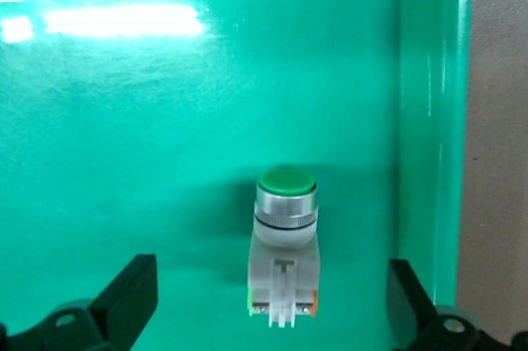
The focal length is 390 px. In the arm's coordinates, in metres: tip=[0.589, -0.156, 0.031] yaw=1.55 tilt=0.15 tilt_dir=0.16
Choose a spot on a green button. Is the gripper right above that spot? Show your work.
Green button: pixel (285, 249)
Going straight down, the gripper lands at: (272, 281)
Gap right in the image ~ 0.006 m
Gap up in the image ~ 0.013 m
Image right, in the arm's axes = (cos(yaw), sin(yaw)) = (cos(1.55), sin(1.55)) = (0.021, 1.000)
Image up, in the arm's axes = (-sin(yaw), cos(yaw)) = (-1.000, 0.021)
Move = gap right * image right + gap up * image up = 0.006 * (0.021, 1.000) + 0.013 * (-1.000, 0.021) = (-0.013, 0.006) m
Goal = tip + move = (0.589, -0.156) + (-0.013, 0.006) = (0.576, -0.150) m
Distance to move = sqrt((-0.013)**2 + 0.006**2) = 0.014 m
Lined up (within 0.02 m)? 0.014 < 0.02, so yes
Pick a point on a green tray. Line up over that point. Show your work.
Green tray: pixel (92, 119)
Going straight down, the gripper lands at: (272, 281)
Gap right in the image ~ -0.081 m
Gap up in the image ~ 0.064 m
Image right, in the arm's axes = (cos(yaw), sin(yaw)) = (cos(1.55), sin(1.55)) = (0.021, 1.000)
Image up, in the arm's axes = (-sin(yaw), cos(yaw)) = (-1.000, 0.021)
Move = gap right * image right + gap up * image up = -0.081 * (0.021, 1.000) + 0.064 * (-1.000, 0.021) = (-0.066, -0.080) m
Goal = tip + move = (0.589, -0.156) + (-0.066, -0.080) = (0.523, -0.236) m
Distance to move = sqrt((-0.066)**2 + (-0.080)**2) = 0.104 m
Lined up before moving (within 0.02 m)? 0.104 >= 0.02, so no
